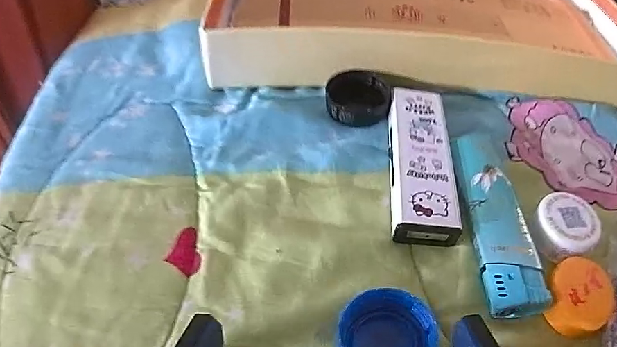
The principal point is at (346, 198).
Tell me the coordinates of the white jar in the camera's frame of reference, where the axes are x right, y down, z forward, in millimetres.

(88, 6, 149)

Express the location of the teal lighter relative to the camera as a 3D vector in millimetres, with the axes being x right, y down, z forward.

(57, 10, 147)

